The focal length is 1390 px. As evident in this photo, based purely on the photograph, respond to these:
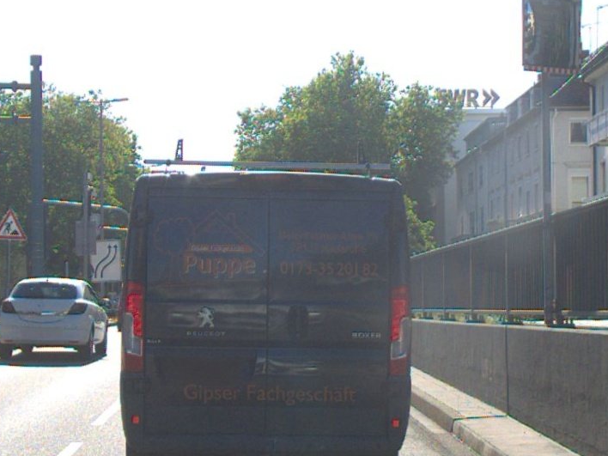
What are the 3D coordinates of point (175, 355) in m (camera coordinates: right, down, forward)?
(-0.86, 0.81, 9.24)

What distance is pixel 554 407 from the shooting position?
38.6 ft

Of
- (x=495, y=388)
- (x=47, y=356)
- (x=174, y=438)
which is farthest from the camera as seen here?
(x=47, y=356)

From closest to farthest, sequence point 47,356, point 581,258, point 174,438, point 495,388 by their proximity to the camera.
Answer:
point 174,438, point 581,258, point 495,388, point 47,356

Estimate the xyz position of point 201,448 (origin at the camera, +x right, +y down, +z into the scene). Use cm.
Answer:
(-68, 139, 911)

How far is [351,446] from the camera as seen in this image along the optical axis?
9.22m

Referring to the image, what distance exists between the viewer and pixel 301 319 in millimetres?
9348

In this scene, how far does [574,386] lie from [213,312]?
337 centimetres

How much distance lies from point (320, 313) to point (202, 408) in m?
1.00

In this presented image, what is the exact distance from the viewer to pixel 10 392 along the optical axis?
17.7 m

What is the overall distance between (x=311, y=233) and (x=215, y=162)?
0.90 meters

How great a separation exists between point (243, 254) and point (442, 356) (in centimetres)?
946

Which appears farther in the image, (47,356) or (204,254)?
(47,356)

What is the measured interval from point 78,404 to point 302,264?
7.55 metres

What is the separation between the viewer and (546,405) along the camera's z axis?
12124 millimetres

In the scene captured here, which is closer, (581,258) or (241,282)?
(241,282)

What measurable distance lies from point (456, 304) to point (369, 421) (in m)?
10.2

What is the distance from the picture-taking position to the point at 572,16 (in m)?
12.8

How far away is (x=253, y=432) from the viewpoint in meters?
9.32

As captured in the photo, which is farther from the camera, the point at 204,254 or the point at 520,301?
the point at 520,301

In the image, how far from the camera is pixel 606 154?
6586 centimetres

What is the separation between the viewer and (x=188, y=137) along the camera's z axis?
9.69 meters

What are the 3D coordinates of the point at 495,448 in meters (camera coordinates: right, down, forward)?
(1.58, 1.75, 11.50)
